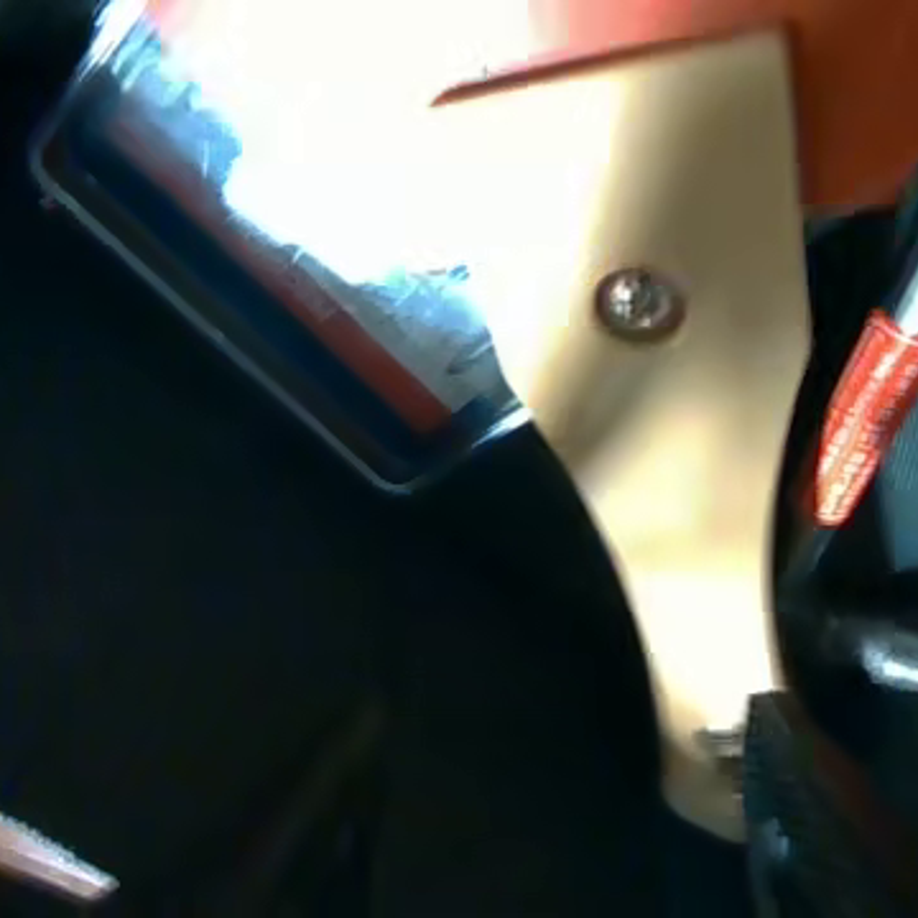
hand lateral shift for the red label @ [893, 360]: right 3.8 cm
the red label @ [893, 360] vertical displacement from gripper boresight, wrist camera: up 4.1 cm
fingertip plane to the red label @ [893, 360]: 2.0 cm
